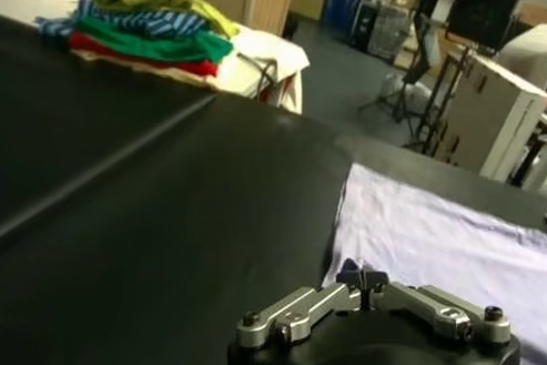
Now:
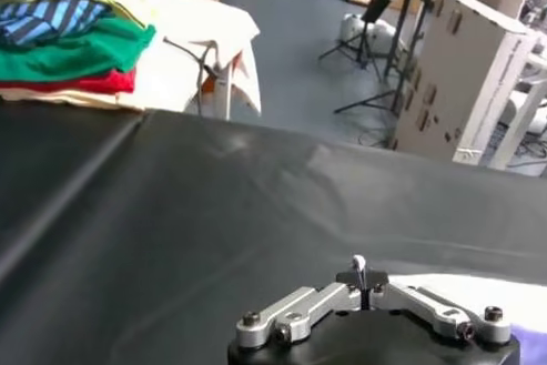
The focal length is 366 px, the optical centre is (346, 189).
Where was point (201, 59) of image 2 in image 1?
[263, 69]
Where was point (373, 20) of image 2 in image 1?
[412, 82]
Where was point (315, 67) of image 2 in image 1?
[354, 116]
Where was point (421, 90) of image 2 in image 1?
[445, 140]
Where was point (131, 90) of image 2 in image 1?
[215, 75]
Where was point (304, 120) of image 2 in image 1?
hidden
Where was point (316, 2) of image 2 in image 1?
[363, 62]
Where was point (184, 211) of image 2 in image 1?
[242, 147]
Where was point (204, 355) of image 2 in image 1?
[246, 215]
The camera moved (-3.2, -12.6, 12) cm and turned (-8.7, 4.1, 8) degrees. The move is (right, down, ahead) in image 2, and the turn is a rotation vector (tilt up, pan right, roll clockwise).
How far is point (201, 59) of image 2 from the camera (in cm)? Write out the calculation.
In image 1: (263, 69)
Lens distortion: small
Without the rotation = (263, 69) rotated by (8.7, -4.1, -8) degrees = (207, 17)
Disparity in y = 17 - 59 = -42 px
Pixels from centre = 17 - 189 = -172 px
Depth = (focal length * move down - pixels from centre * move ahead) / disparity = (366 * (-12.6) - (-172) * 12) / (-42) = (-4611.6 - (-2064)) / (-42) = -2547.6 / (-42) = 60.7 cm
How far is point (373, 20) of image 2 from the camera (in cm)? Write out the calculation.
In image 1: (412, 82)
Lens distortion: small
Without the rotation = (412, 82) rotated by (8.7, -4.1, -8) degrees = (368, 13)
Disparity in y = 13 - 20 = -7 px, too small to triangulate
Depth by eye: about 345.7 cm
